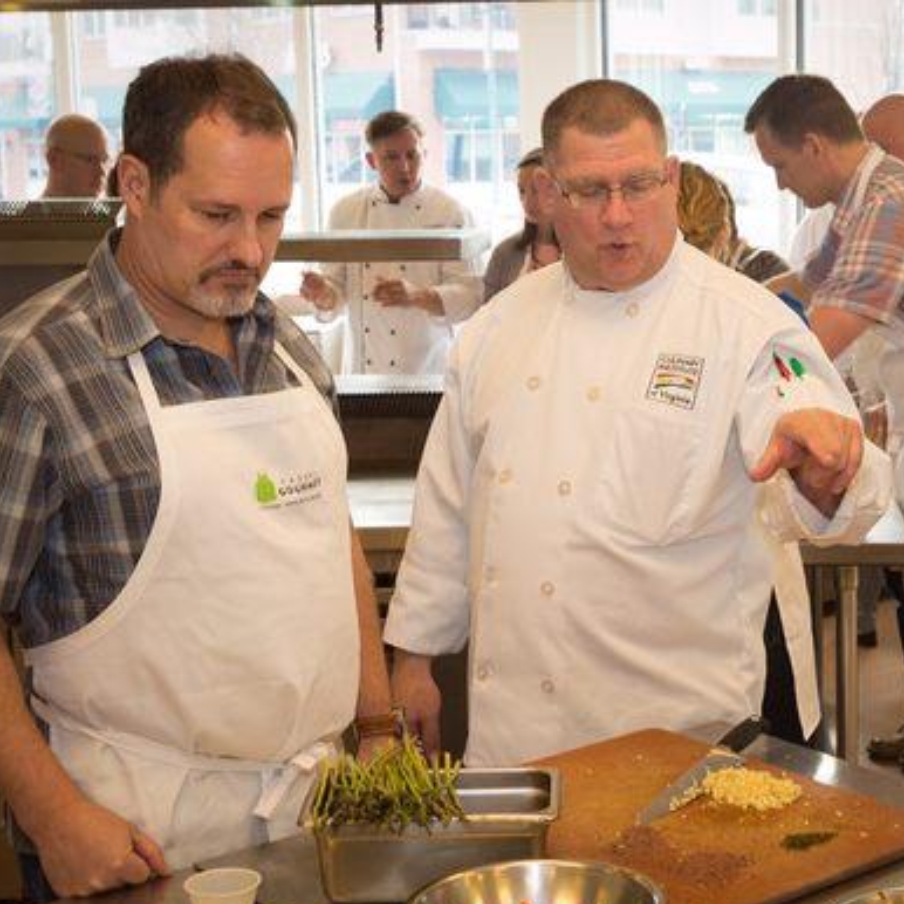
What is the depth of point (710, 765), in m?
1.932
